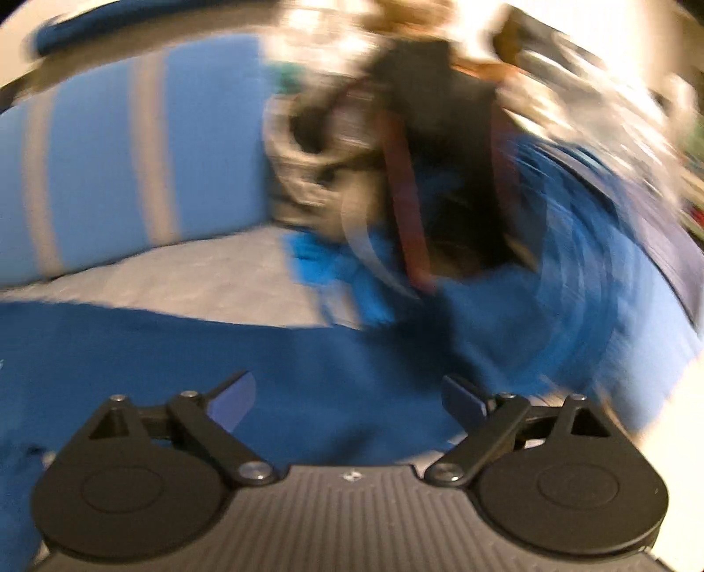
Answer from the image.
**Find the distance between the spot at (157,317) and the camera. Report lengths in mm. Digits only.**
315

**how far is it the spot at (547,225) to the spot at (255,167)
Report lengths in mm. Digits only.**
402

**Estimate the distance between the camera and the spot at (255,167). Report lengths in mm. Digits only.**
458

